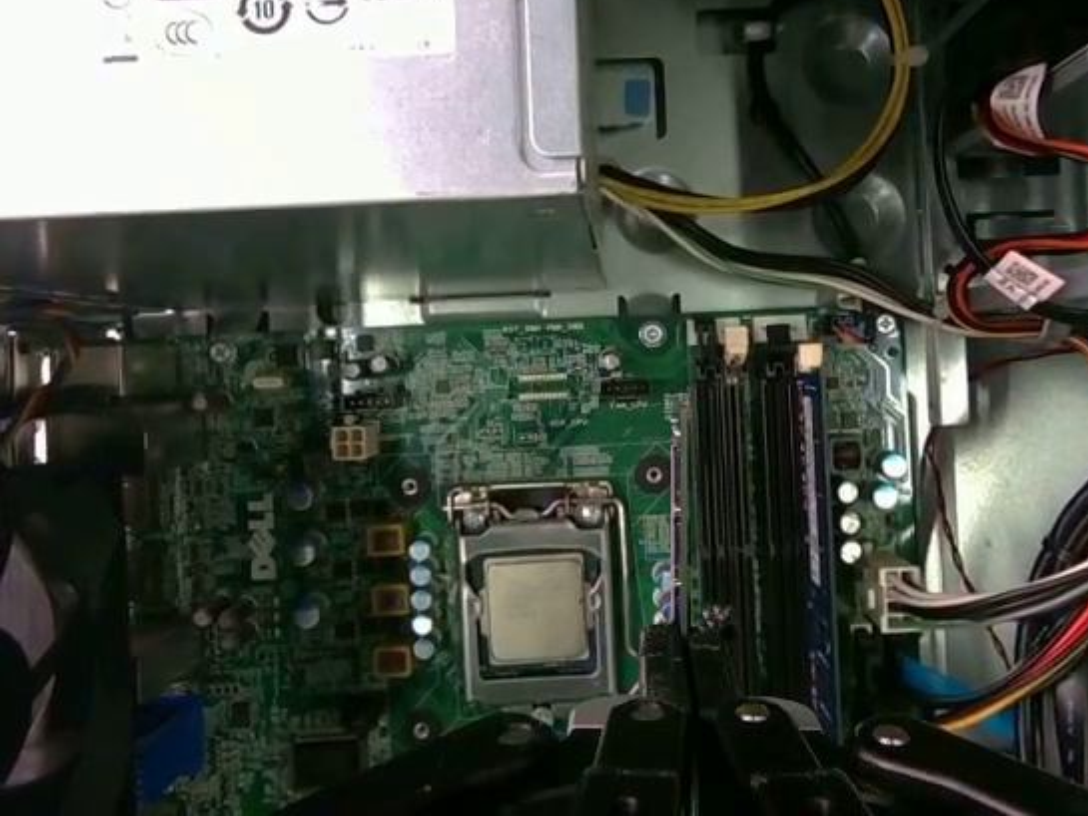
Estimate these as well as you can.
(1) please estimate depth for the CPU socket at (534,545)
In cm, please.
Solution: About 23.8cm from the camera.
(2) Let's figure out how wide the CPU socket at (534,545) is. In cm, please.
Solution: Around 4.5cm across.
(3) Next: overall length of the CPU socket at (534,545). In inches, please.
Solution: Best guess, 2.6in.
